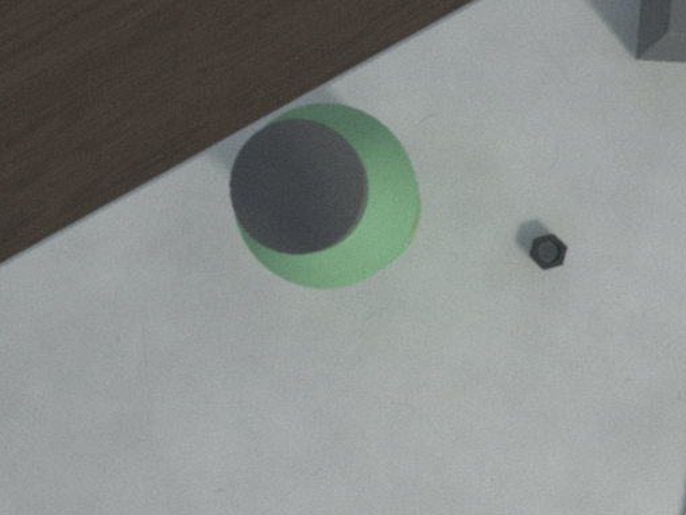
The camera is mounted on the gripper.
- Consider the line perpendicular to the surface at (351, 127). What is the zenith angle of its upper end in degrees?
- About 66 degrees
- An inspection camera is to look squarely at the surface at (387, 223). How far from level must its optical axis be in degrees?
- About 24 degrees
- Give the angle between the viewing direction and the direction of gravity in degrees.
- About 7 degrees
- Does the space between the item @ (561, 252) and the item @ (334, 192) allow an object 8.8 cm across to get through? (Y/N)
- N
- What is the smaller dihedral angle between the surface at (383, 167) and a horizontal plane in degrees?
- About 66 degrees
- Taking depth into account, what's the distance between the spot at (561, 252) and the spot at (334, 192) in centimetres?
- About 15.7 cm
